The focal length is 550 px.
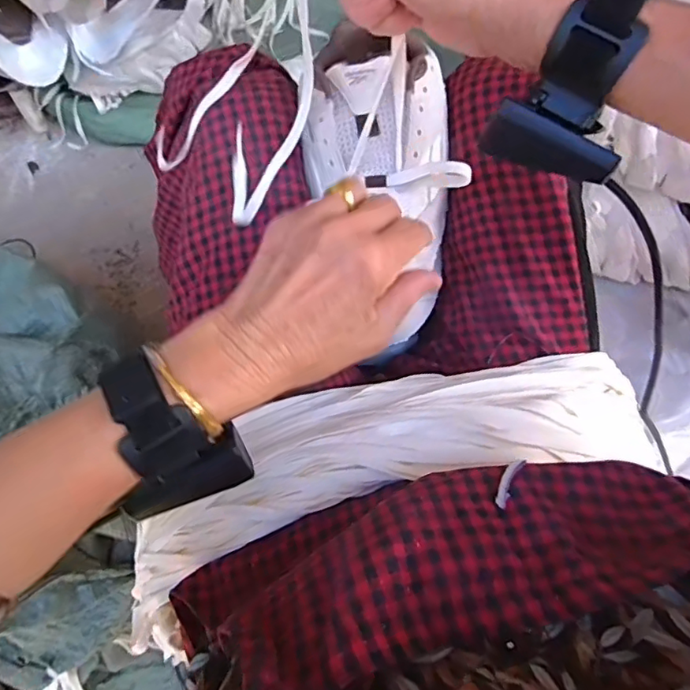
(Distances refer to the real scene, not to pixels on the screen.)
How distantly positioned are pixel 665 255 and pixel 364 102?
60.9 centimetres

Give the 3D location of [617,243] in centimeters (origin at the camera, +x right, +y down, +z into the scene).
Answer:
(39.5, -14.8, 81.8)

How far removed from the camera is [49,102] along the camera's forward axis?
2.914 ft

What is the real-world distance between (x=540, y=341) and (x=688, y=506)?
0.528ft

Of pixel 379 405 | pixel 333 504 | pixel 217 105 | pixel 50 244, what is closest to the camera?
pixel 333 504

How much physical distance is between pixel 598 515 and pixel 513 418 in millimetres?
92

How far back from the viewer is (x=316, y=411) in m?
0.375

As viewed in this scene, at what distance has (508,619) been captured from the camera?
22.3cm

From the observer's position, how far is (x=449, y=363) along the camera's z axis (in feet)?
1.414

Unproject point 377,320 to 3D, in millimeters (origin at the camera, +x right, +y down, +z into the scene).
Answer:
(17, -13, 299)

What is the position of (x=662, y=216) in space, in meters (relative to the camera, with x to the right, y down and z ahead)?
(0.437, -0.177, 0.778)

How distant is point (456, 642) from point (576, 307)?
0.267 meters

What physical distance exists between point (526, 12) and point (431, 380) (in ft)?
0.736

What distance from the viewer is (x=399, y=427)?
34.4 cm

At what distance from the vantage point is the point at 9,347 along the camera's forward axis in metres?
0.516

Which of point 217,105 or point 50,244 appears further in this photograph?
point 50,244

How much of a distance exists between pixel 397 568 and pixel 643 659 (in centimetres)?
9.4

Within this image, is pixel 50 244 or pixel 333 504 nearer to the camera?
pixel 333 504

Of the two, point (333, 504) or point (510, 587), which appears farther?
point (333, 504)

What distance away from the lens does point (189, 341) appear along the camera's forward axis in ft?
0.882

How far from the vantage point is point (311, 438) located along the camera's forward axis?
0.354 metres

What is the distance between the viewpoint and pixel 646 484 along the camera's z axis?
287 mm

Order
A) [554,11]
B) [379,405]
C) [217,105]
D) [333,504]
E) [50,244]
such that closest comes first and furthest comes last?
[554,11], [333,504], [379,405], [217,105], [50,244]
